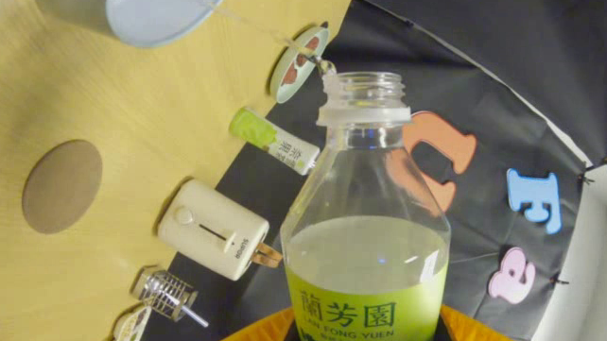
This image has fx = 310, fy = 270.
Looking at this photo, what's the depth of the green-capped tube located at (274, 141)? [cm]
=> 55.8
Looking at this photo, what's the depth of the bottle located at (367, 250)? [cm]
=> 8.8
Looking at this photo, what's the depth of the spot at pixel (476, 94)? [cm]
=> 94.2
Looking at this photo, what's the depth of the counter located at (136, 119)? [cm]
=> 29.4
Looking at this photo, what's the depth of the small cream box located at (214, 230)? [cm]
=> 47.8
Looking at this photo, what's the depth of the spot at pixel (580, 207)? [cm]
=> 100.3
